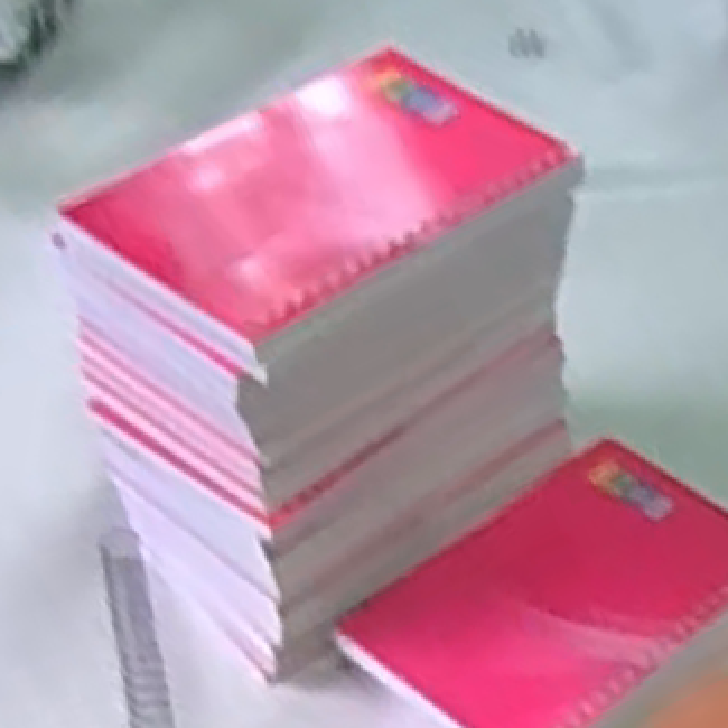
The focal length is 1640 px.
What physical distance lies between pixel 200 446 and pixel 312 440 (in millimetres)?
32

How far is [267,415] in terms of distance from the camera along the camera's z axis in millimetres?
444

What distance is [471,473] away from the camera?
0.524 meters

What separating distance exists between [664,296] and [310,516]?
25.5 centimetres

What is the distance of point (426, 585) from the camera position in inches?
20.42

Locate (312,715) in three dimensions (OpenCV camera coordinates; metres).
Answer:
(-0.016, 0.110, 0.507)

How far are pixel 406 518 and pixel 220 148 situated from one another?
127 mm

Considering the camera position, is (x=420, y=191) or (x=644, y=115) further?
(x=644, y=115)

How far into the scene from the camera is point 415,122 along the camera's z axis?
0.492m

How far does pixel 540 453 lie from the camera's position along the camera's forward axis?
549mm

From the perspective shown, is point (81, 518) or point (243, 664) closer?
point (243, 664)

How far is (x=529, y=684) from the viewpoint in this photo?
1.582 feet

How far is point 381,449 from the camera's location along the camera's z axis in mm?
486

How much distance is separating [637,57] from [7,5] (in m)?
0.302

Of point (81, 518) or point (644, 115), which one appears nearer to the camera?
point (81, 518)

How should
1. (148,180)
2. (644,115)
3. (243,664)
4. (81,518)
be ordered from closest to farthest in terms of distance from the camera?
(148,180) < (243,664) < (81,518) < (644,115)

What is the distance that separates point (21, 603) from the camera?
568 mm

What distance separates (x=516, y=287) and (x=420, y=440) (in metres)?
0.056

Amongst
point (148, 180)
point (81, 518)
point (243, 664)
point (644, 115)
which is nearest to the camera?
point (148, 180)

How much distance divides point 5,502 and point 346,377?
17.4 cm

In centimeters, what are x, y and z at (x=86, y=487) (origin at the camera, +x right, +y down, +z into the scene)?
(-9.5, 4.3, 56.9)

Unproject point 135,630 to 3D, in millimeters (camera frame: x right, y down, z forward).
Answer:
(-77, 90, 551)

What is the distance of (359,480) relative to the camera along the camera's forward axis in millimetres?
484
